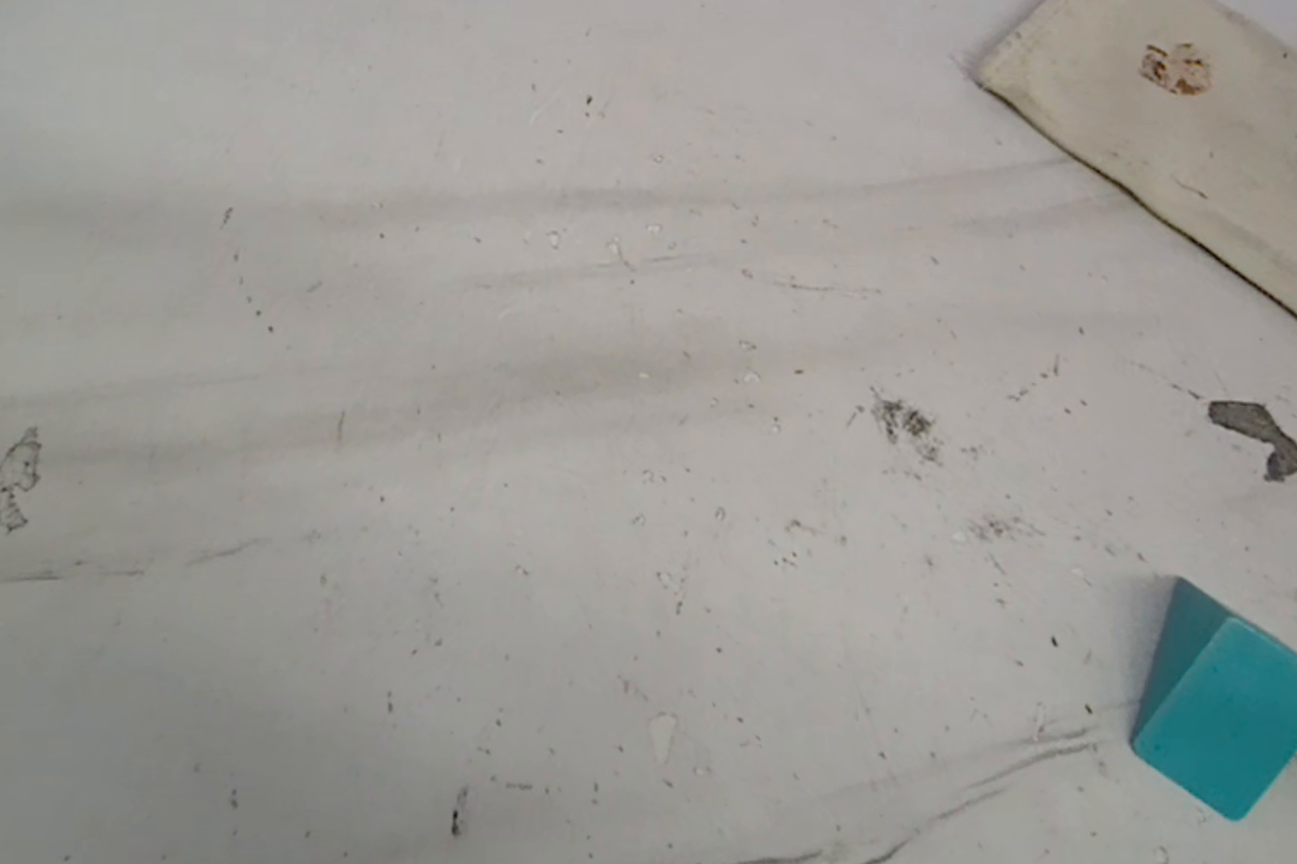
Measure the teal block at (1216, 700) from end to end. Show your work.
Actual span ≈ 4.0 cm
Opposite edges: (1167, 774), (1263, 632)
Span in pixels = sqrt((1263 - 1167)^2 + (774 - 632)^2) = 171 px
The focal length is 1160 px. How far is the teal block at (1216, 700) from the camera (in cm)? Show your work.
Depth = focal length * actual span / span in pixels = 1160 * 4.0 / 171 = 27.1 cm
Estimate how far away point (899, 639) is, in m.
0.298
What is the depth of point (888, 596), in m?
0.304
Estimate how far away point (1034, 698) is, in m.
0.296
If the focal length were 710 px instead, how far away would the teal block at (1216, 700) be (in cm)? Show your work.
Depth = focal length * actual span / span in pixels = 710 * 4.0 / 171 = 16.6 cm
